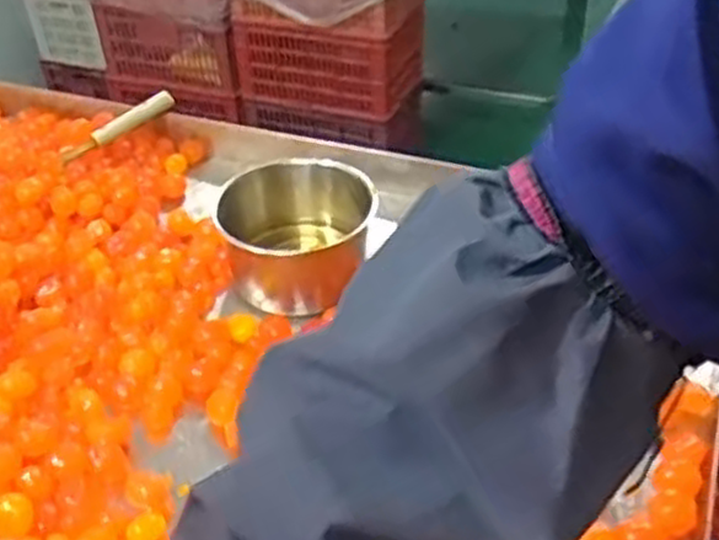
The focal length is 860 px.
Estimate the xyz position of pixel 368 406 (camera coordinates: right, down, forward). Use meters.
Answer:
(0.003, 0.051, 0.327)

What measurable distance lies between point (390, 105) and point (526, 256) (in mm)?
2090

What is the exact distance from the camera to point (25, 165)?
914mm

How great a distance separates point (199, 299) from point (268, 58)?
160.8 cm

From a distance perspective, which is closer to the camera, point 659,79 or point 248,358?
point 659,79

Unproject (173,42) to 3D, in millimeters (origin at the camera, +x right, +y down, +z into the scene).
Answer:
(-541, -663, 2447)

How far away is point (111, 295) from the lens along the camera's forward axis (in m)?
0.789

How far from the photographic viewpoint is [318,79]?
7.540 ft

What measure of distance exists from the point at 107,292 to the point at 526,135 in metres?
1.750

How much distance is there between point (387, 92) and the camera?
7.708ft

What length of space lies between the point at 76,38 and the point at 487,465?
8.489ft

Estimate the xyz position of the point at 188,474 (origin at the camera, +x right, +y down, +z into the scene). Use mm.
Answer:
(-130, 154, 649)

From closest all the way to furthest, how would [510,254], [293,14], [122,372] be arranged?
[510,254]
[122,372]
[293,14]

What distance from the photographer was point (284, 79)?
231.7 cm

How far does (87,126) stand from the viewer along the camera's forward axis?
1003 mm

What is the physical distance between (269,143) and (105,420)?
0.428 m

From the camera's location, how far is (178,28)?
7.542ft

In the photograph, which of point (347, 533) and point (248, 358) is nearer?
point (347, 533)

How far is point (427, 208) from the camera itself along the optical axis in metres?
0.337

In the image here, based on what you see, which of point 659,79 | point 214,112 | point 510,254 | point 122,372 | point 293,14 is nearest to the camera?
point 659,79

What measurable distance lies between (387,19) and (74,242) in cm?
144.2

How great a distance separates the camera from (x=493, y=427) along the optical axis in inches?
11.93

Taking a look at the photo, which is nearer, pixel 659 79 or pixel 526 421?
pixel 659 79
